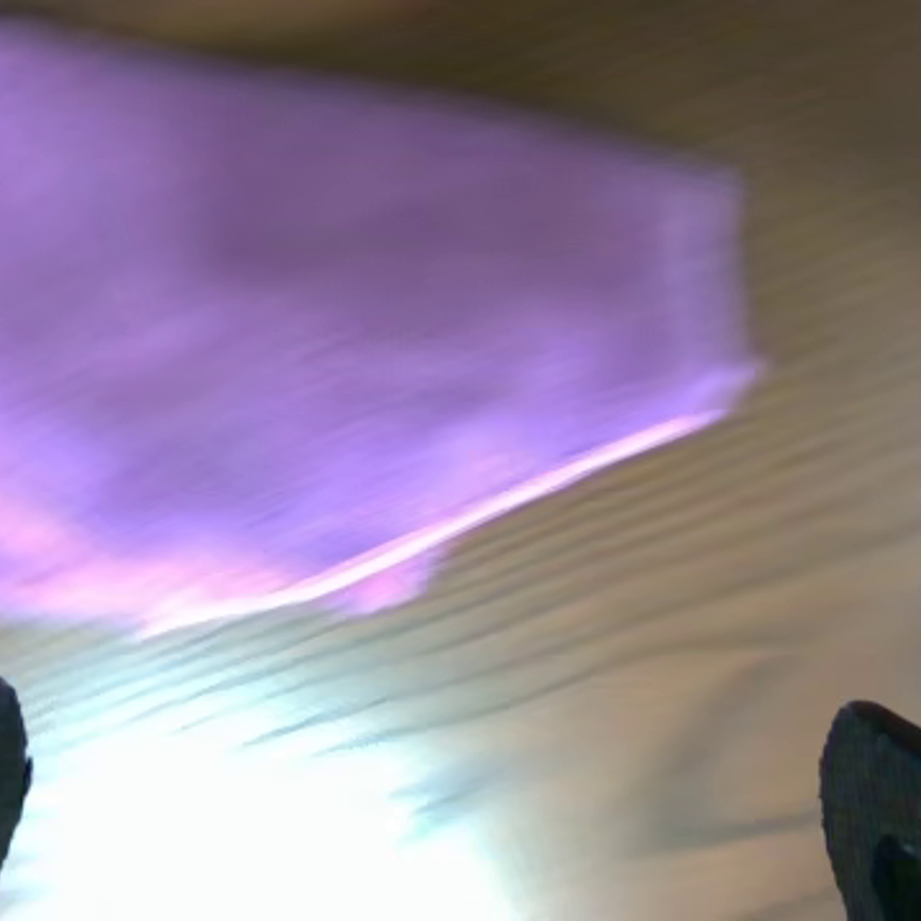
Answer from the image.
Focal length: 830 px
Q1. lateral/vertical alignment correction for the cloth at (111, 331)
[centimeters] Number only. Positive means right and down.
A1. -7.3, -1.7

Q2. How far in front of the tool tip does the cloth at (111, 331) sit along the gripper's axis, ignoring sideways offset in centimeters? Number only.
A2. 11.7

